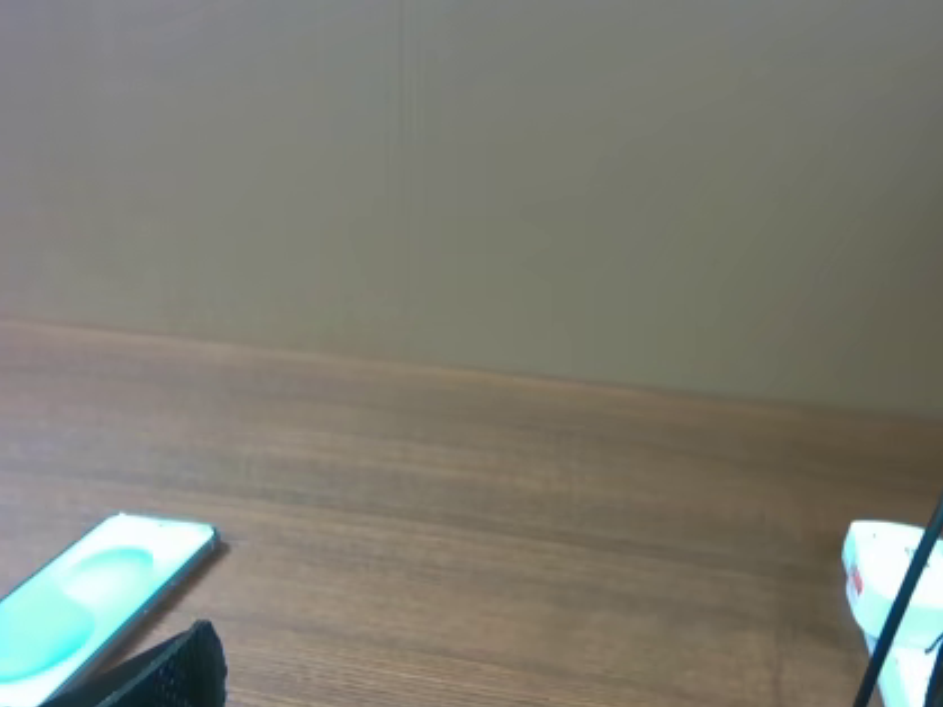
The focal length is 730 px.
How far forward until the jaws are level with the phone?
Answer:
around 18.0 cm
From the wrist camera view, is the phone on the gripper's left side?
Answer:
yes
